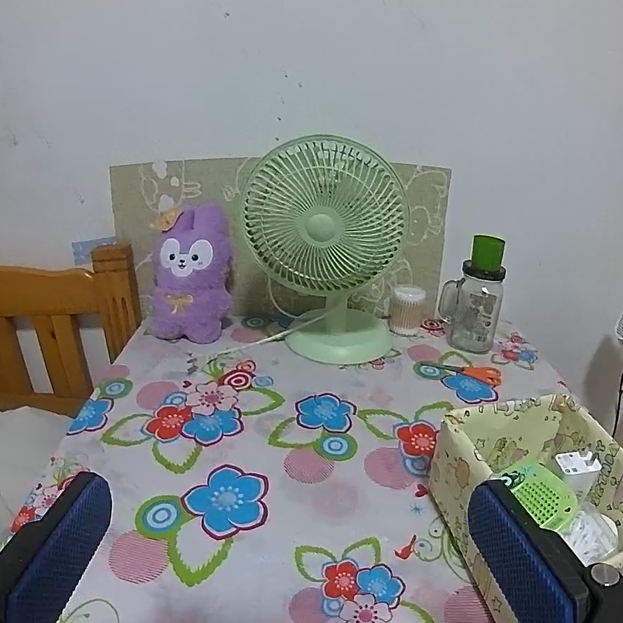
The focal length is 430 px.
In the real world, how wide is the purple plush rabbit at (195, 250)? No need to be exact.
5 inches
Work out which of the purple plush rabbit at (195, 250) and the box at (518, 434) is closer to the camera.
the box
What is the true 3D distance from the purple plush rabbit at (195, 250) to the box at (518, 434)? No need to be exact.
21 inches
